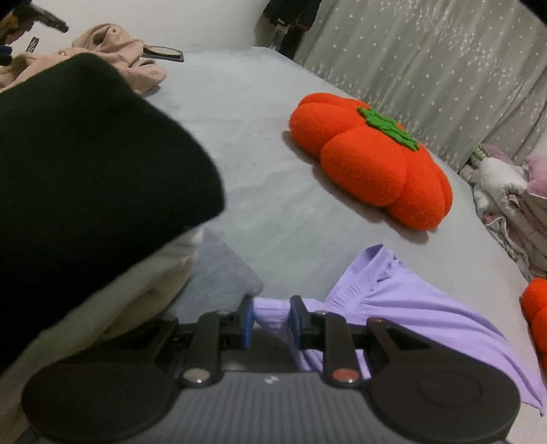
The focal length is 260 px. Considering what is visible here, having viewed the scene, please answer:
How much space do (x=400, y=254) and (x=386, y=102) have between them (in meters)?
2.095

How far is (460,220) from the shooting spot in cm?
59.6

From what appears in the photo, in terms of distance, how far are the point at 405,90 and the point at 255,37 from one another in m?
1.498

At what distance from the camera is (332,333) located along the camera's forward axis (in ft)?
0.280

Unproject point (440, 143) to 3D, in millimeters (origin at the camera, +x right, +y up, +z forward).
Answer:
(1480, 837, 1768)

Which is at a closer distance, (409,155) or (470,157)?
(409,155)

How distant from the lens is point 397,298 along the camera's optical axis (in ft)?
0.879

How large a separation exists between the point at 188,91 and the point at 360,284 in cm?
50.2

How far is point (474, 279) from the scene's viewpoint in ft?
1.332

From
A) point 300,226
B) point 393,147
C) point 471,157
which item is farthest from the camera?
point 471,157

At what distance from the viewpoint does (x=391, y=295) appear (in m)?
0.270

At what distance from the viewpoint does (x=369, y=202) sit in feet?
1.216

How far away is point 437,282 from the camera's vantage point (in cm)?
34.1

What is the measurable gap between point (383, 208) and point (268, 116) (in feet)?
0.984

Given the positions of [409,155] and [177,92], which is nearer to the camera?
[409,155]

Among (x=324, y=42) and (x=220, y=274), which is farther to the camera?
(x=324, y=42)

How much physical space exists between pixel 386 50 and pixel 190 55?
182.4 centimetres

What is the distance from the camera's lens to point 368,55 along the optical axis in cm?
170.3

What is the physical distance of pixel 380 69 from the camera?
171.9 cm

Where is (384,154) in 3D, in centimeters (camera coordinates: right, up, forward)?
(17.2, 13.0, 35.0)

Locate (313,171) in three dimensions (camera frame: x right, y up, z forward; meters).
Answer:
(0.066, 0.109, 0.399)

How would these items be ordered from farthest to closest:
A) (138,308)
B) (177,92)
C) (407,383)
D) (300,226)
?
1. (177,92)
2. (300,226)
3. (138,308)
4. (407,383)

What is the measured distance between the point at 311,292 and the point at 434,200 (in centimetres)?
27.9
